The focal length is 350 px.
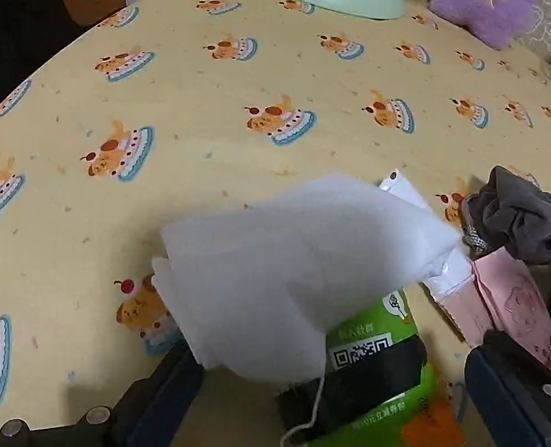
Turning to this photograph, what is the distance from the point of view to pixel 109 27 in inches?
8.70

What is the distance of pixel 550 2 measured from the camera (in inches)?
12.66

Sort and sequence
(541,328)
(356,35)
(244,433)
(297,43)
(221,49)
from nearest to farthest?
(244,433), (541,328), (221,49), (297,43), (356,35)

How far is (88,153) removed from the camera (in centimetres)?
15.6

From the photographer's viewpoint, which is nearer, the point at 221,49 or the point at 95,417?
the point at 95,417

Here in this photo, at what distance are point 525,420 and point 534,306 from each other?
0.337 feet

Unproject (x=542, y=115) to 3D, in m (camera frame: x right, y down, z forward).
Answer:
(0.274, -0.123, 0.274)

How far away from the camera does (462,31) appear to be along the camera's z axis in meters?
0.349

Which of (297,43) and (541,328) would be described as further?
(297,43)

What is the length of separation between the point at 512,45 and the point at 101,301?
0.573 m

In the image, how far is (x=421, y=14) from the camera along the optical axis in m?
0.343

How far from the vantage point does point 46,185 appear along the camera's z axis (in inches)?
5.62

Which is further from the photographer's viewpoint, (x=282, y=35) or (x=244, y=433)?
(x=282, y=35)

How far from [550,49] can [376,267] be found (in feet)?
1.907

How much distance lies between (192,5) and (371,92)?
17.5 centimetres

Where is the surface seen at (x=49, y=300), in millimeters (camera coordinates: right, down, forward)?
(-93, 28, 117)

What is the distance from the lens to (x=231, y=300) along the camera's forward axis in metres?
0.091

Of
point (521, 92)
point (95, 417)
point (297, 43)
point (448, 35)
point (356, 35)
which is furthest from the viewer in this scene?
point (448, 35)

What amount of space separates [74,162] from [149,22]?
0.148m

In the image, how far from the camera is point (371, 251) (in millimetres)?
97

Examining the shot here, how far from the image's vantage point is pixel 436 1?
34.8 centimetres

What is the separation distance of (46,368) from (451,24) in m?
0.504

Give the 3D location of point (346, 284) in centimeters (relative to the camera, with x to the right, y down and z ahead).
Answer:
(2.0, 1.7, 9.4)
